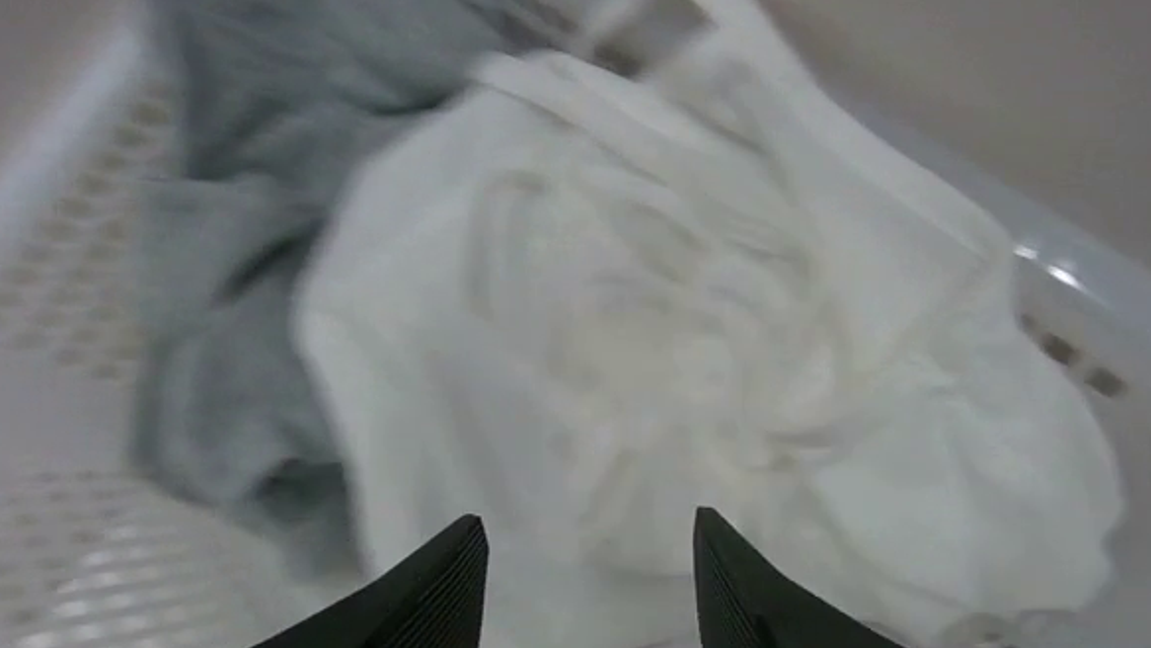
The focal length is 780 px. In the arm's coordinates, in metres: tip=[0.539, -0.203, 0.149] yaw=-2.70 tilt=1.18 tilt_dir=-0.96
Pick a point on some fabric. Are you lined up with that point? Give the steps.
Fabric: at (305, 56)
Where the gripper would land if lowered vertically: (662, 554)
Error right in the image ≈ -0.101 m
Error up in the image ≈ 0.156 m
Image right, in the arm's axes = (cos(yaw), sin(yaw)) = (cos(-2.70), sin(-2.70)) = (-0.904, -0.427)
Image up, in the arm's axes = (-sin(yaw), cos(yaw)) = (0.427, -0.904)
Move = error right × image right + error up × image up = -0.101 × (-0.904, -0.427) + 0.156 × (0.427, -0.904) = (0.158, -0.098) m
Goal = tip + move = (0.539, -0.203) + (0.158, -0.098) = (0.697, -0.301) m
Distance to move = √(0.158² + (-0.098)²) = 0.186 m
Lined up (within 0.02 m)? 0.186 ≥ 0.02, so no
